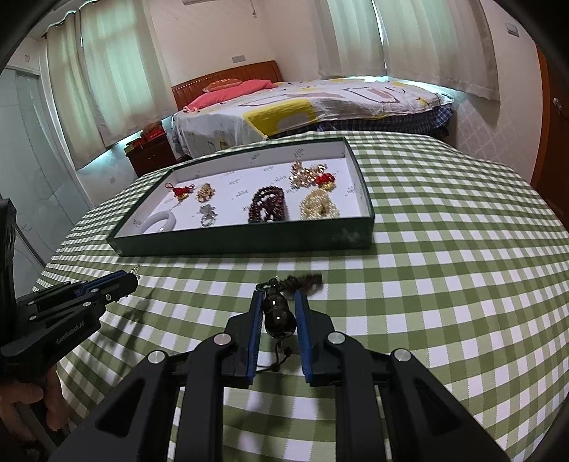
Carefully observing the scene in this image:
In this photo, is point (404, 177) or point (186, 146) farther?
point (186, 146)

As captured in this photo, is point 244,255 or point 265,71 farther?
point 265,71

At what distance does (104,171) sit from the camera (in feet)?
5.909

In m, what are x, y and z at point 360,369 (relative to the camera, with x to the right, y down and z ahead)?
(0.026, 0.039, 0.056)

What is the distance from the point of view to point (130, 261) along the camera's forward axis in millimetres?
244

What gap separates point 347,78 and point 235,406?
84.61 inches

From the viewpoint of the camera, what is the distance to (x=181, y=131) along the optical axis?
60.49 inches

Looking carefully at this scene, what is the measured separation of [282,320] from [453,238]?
18.6 centimetres

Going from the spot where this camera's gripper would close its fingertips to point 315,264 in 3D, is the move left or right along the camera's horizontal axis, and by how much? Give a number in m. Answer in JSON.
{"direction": "right", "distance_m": 0.030}

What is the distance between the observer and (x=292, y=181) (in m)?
0.278

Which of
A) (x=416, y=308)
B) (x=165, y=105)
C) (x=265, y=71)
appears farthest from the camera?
(x=265, y=71)

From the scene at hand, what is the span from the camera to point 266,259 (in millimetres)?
198

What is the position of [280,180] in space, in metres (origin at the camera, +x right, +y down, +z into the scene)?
(0.002, -0.091, 0.303)

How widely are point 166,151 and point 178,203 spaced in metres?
1.994

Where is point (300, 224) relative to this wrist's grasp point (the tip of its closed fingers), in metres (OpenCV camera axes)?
(0.016, -0.052, 0.042)

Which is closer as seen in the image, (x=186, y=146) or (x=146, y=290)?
(x=146, y=290)

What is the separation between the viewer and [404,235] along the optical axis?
182 millimetres

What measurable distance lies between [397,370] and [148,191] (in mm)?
402

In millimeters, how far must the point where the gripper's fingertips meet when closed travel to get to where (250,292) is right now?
51

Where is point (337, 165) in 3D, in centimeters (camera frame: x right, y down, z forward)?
(8.8, -11.7, 30.3)

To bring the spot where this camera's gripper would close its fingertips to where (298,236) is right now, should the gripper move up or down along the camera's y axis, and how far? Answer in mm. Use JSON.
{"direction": "up", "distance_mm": 42}

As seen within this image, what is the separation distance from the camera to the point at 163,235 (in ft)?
0.674

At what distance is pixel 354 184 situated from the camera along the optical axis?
0.821 ft

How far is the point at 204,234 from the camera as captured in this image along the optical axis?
0.194 m

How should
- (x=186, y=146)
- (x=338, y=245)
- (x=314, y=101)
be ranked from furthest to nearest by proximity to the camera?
1. (x=186, y=146)
2. (x=314, y=101)
3. (x=338, y=245)

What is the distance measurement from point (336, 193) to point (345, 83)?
4.367ft

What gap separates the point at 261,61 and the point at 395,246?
9.954 feet
